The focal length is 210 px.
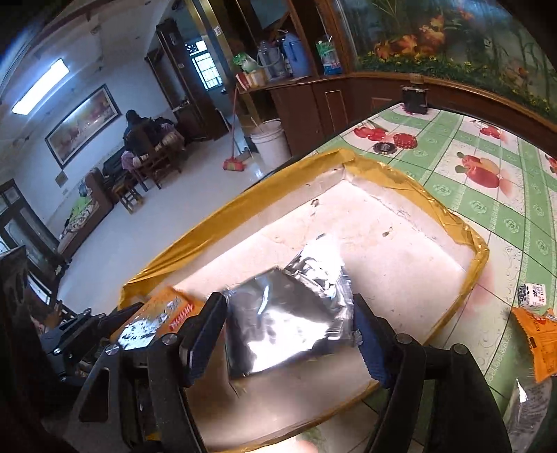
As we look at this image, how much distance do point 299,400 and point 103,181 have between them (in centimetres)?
458.8

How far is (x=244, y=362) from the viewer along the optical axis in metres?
0.10

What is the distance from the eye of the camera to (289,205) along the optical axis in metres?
0.23

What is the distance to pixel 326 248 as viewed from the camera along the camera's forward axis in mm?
134

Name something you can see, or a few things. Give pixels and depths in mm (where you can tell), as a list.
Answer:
- orange packet (536, 335)
- small white packet (531, 296)
- silver foil packet (285, 314): 110 mm
- green fruit-print tablecloth (505, 209)

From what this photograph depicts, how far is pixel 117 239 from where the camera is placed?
218.0 cm

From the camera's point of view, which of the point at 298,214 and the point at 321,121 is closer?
the point at 298,214

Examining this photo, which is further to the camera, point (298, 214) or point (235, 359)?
point (298, 214)

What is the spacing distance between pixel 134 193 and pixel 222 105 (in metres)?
2.18

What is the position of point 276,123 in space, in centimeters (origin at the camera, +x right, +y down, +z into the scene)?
(-6.6, -101.5, 167.0)

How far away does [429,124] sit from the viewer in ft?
0.97

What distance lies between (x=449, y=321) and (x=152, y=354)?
0.18 metres

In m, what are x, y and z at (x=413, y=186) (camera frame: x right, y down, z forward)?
(0.110, -0.046, 0.156)

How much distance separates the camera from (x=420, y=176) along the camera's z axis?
0.21 meters

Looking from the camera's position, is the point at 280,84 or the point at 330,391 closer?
the point at 330,391

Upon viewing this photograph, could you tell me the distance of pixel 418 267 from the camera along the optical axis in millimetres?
147

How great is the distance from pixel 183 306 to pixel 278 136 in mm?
1765

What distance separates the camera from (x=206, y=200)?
6.270 ft
